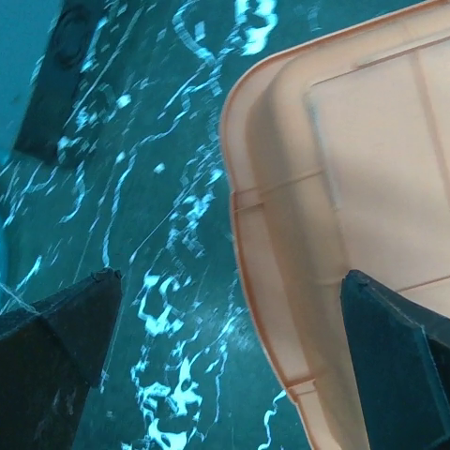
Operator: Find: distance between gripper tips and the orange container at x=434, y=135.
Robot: ~4 in
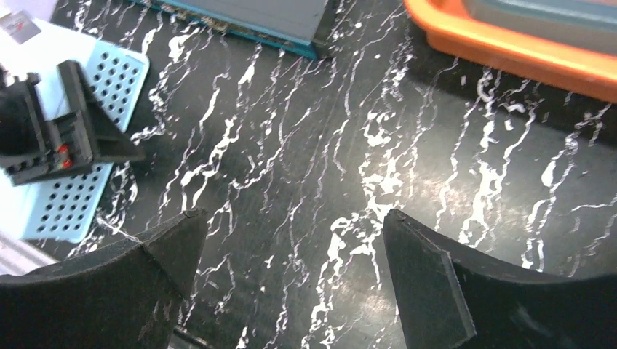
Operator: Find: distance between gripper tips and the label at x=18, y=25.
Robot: ~14 in
